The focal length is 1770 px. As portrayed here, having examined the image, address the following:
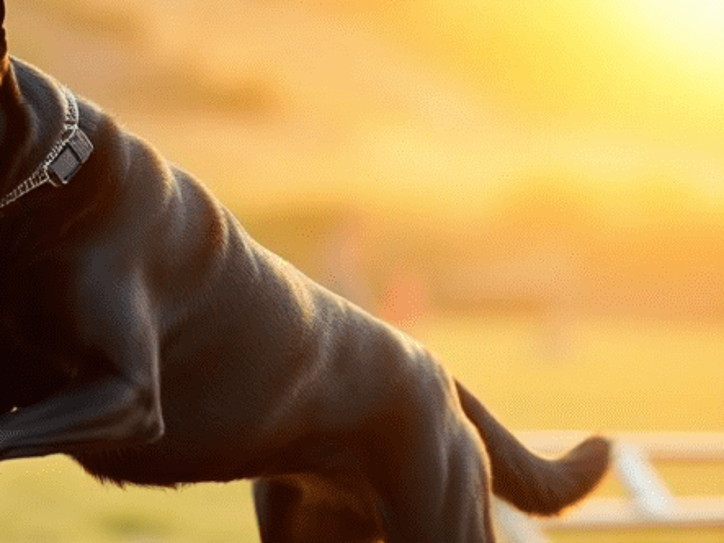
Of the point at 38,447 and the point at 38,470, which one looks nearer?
the point at 38,447

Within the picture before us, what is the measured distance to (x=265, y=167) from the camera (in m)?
19.8

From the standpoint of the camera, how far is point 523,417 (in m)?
10.8

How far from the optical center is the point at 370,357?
269cm

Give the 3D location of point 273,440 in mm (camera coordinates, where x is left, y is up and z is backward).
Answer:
(127, -244, -2549)

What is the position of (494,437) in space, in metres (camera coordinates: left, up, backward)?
(-0.23, -0.28, -3.06)

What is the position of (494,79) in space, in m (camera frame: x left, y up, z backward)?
(-1.53, 2.23, -20.87)

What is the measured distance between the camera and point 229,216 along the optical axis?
2594mm

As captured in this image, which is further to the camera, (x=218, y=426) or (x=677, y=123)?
(x=677, y=123)

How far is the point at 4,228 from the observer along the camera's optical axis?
2274mm

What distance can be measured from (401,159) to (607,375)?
22.4ft

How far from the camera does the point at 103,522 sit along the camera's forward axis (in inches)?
319

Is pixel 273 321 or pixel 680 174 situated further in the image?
pixel 680 174

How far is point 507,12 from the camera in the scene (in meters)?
21.1

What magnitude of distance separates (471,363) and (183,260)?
11887mm

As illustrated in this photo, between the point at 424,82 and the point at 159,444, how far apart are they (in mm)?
18743

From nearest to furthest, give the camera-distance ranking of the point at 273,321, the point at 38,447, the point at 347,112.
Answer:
1. the point at 38,447
2. the point at 273,321
3. the point at 347,112

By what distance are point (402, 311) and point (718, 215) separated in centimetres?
727

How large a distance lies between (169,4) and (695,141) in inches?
247

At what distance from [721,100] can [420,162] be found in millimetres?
3406

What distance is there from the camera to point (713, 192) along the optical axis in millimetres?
19841

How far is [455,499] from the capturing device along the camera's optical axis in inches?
108

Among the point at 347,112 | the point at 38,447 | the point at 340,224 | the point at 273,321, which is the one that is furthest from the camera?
the point at 347,112
